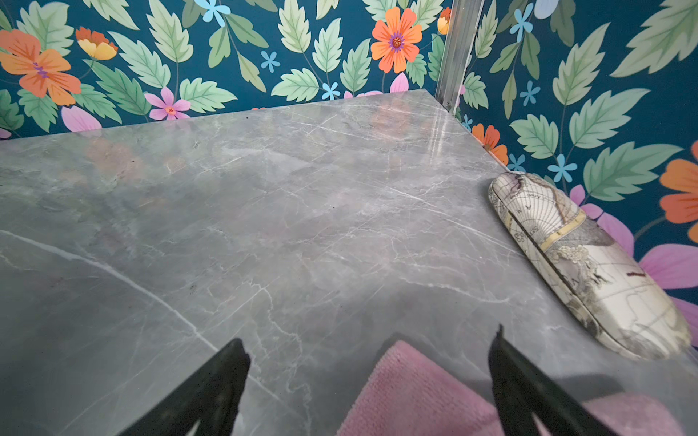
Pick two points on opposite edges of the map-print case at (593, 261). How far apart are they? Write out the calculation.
Physical span ≈ 5.6 cm
Endpoints: (557, 295), (615, 241)
Span in the image = √((615 - 557)² + (295 - 241)²) = 79 px
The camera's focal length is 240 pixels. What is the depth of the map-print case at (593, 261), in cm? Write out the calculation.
Distance = focal length × physical span / span in the image = 240 × 5.6 / 79 = 17.0 cm
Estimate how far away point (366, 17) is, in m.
0.37
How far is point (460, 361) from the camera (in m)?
0.16
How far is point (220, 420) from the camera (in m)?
0.08
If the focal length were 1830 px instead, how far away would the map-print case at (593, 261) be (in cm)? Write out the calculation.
Distance = focal length × physical span / span in the image = 1830 × 5.6 / 79 = 129.7 cm
